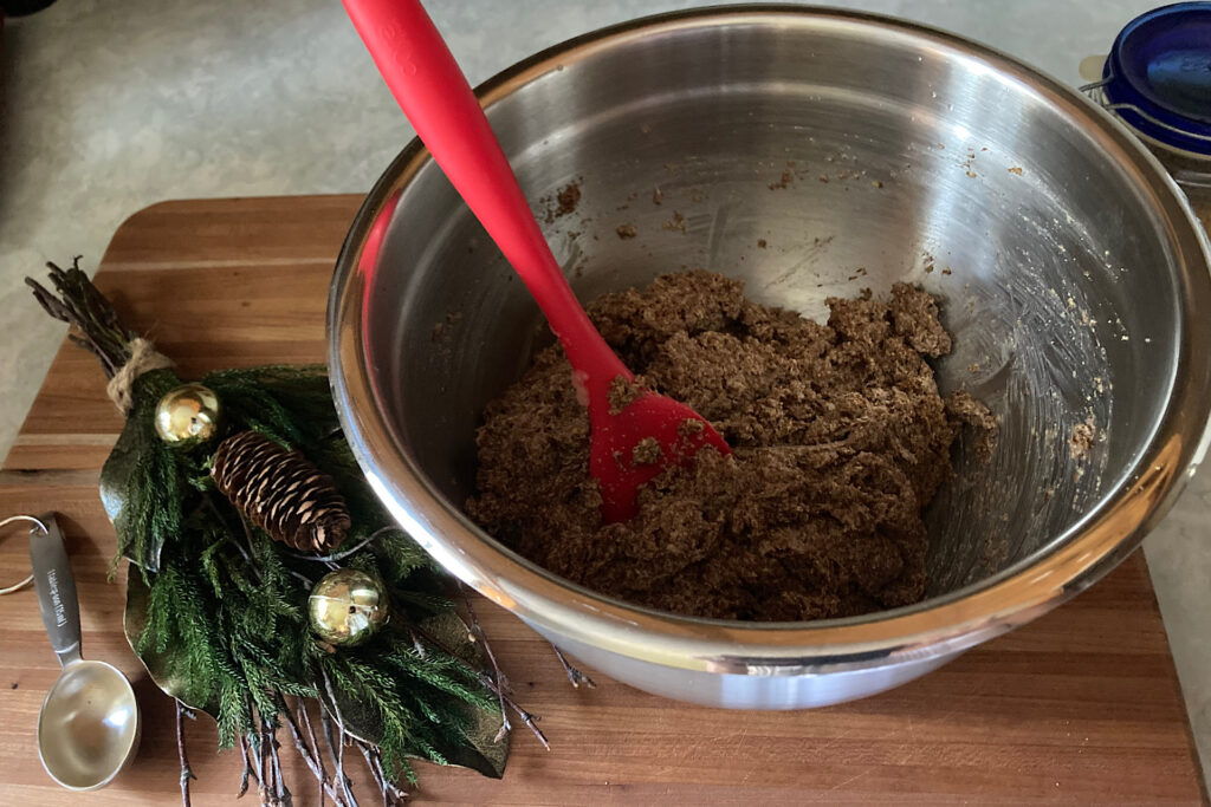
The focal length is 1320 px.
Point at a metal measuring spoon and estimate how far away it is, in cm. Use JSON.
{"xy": [83, 687], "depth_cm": 55.6}
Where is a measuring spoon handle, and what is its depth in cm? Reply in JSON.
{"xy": [56, 590], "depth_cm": 57.1}
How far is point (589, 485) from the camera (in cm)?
52.8
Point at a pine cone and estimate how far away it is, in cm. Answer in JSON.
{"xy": [282, 493], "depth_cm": 53.2}
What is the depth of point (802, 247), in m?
0.611
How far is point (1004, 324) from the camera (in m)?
0.555
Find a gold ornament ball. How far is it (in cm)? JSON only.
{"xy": [347, 607], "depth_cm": 51.1}
